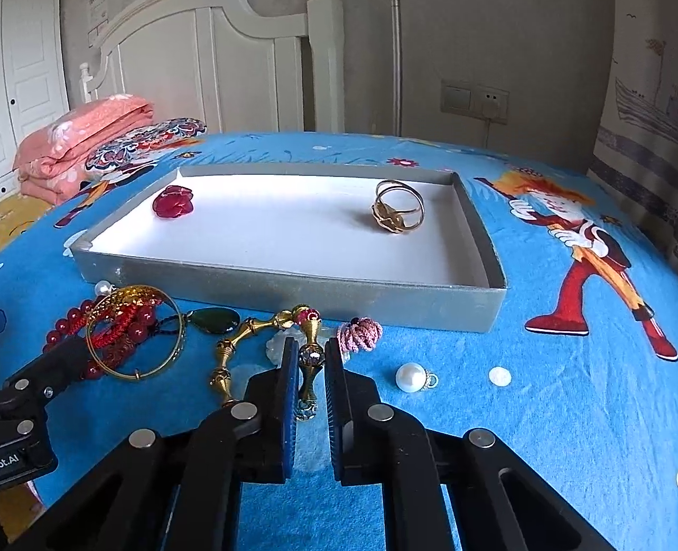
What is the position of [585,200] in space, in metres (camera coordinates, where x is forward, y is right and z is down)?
(0.346, 0.342, -0.099)

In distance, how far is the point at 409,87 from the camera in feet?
2.390

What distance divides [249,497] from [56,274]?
0.259m

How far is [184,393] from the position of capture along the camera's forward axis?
0.137 m

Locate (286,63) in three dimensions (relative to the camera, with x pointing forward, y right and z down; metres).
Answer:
(0.770, -0.137, -0.597)

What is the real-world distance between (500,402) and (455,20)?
83.3cm

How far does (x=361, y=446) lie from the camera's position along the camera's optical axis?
0.219 ft

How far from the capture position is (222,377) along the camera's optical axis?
137 mm

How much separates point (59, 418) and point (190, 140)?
1.774ft

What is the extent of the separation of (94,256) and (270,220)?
0.144m

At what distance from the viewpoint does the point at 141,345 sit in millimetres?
159

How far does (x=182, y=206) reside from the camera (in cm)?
26.7

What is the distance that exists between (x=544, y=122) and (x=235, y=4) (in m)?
0.927

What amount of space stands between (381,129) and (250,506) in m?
0.891

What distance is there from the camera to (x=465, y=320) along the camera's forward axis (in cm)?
16.4

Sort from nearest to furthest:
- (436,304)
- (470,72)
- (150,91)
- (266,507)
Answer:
(266,507)
(436,304)
(470,72)
(150,91)

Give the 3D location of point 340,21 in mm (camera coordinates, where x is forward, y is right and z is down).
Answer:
(663, 20, -662)

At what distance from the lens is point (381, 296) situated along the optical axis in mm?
160

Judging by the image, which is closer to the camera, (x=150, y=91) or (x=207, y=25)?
(x=207, y=25)

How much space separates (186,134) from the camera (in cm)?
72.2

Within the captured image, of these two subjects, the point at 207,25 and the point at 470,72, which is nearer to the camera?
the point at 470,72

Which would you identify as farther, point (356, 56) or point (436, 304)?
point (356, 56)

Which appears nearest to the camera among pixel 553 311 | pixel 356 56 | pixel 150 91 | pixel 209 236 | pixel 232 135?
pixel 553 311
